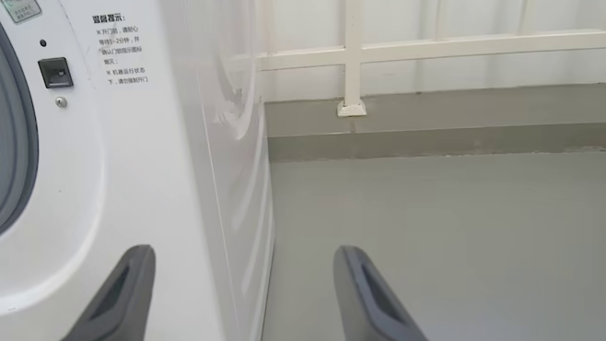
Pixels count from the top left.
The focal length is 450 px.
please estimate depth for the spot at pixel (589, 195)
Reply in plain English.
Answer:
The spot at pixel (589, 195) has a depth from the camera of 93.9cm.
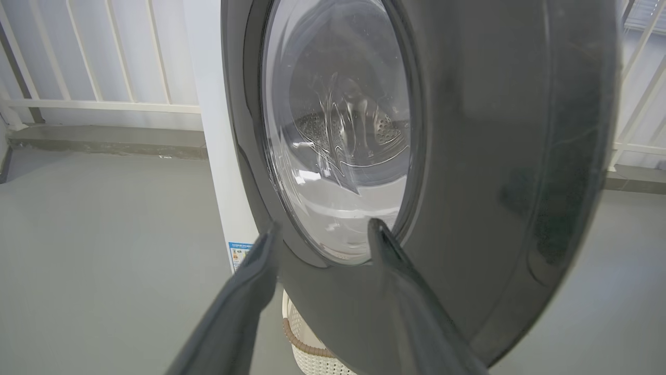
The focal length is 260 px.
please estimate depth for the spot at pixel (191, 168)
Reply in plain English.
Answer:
The spot at pixel (191, 168) has a depth from the camera of 117.1cm.
